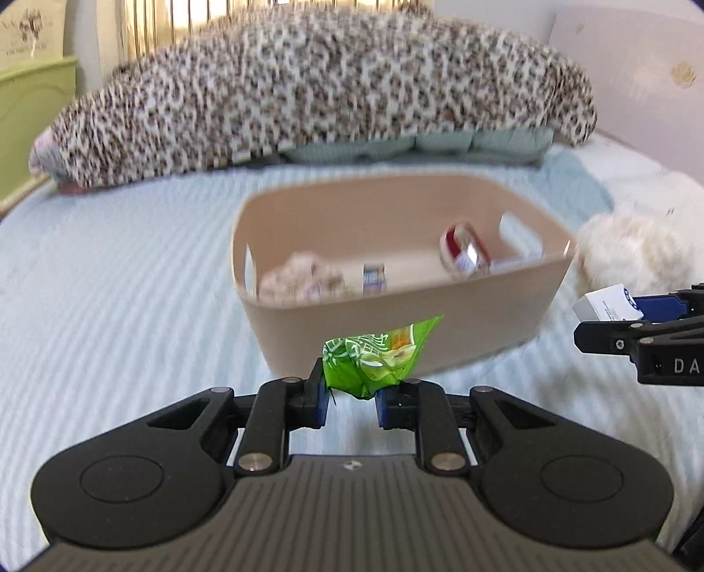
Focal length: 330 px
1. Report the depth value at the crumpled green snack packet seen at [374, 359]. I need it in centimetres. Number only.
11.7
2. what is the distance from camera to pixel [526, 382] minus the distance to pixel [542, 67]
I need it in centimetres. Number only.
-27.5
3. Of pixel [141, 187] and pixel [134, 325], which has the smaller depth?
pixel [134, 325]
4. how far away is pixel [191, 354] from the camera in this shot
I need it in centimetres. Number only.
29.5
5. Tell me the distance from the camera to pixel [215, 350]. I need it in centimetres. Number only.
30.1
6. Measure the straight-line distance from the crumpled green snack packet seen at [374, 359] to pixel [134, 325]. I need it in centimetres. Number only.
32.8
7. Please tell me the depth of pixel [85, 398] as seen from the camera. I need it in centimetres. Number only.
23.6
